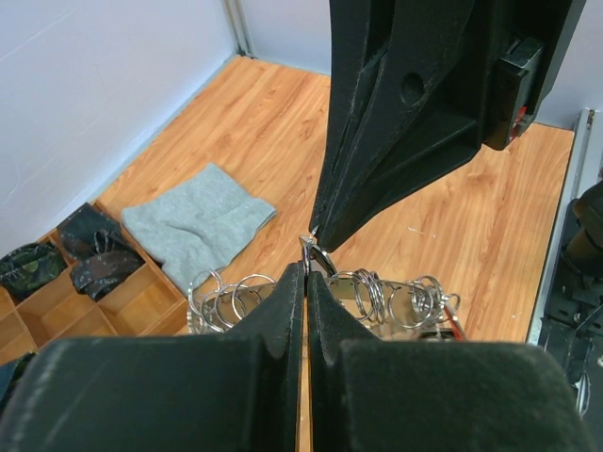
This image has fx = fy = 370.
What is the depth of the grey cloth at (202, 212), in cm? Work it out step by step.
Physical span: about 17.6 cm
Edge pixels: (152, 257), (237, 183)
Apparent span = sqrt((237 - 152)^2 + (257 - 183)^2) = 113 px
Depth = focal length * physical span / apparent span = 370 * 17.6 / 113 = 57.6 cm
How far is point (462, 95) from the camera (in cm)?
13.1
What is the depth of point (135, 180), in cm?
67.2
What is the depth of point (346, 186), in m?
0.140
